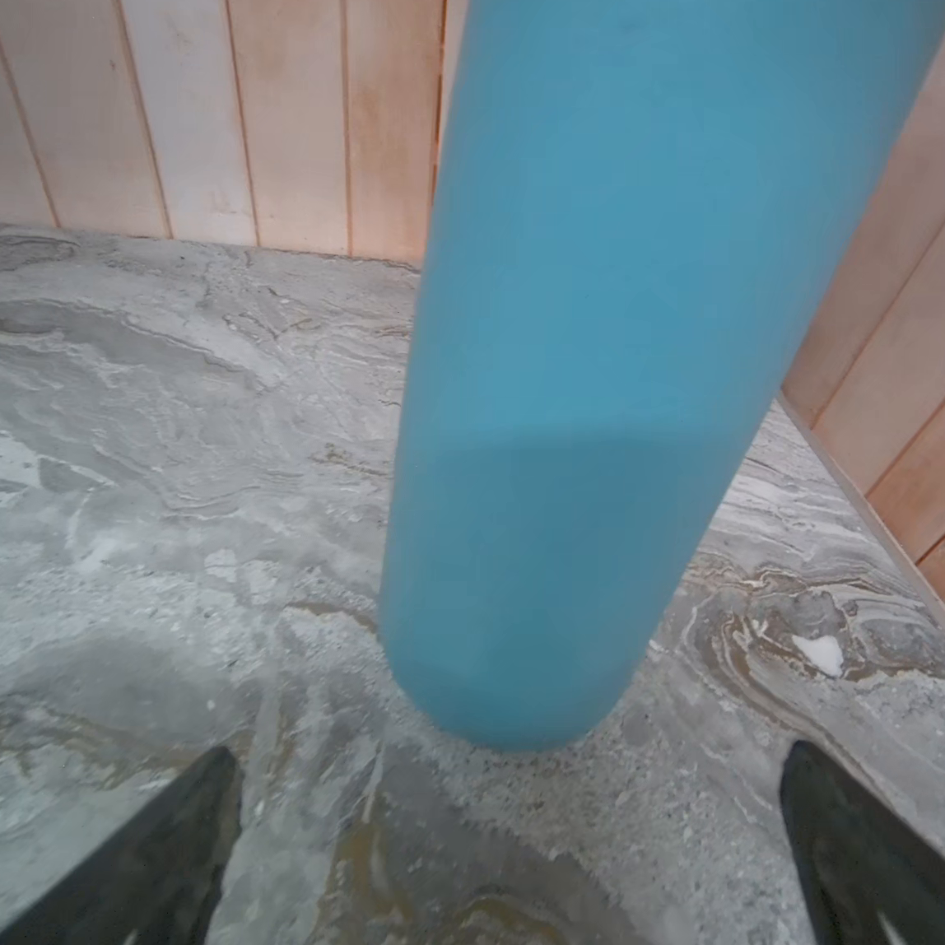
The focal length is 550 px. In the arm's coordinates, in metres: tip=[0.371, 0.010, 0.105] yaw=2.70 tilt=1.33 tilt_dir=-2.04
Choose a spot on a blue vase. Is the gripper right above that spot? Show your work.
Blue vase: pixel (674, 124)
Spot straight below the gripper: (459, 918)
Offset right in the image ≈ 0.014 m
Offset up in the image ≈ 0.046 m
Image right, in the arm's axes = (cos(yaw), sin(yaw)) = (cos(2.70), sin(2.70)) = (-0.904, 0.427)
Image up, in the arm's axes = (-sin(yaw), cos(yaw)) = (-0.427, -0.904)
Move = offset right × image right + offset up × image up = 0.014 × (-0.904, 0.427) + 0.046 × (-0.427, -0.904) = (-0.032, -0.036) m
Target = tip + move = (0.371, 0.010) + (-0.032, -0.036) = (0.339, -0.026) m
Length of the move = √((-0.032)² + (-0.036)²) = 0.048 m
Lined up (within 0.02 m)? 0.048 ≥ 0.02, so no
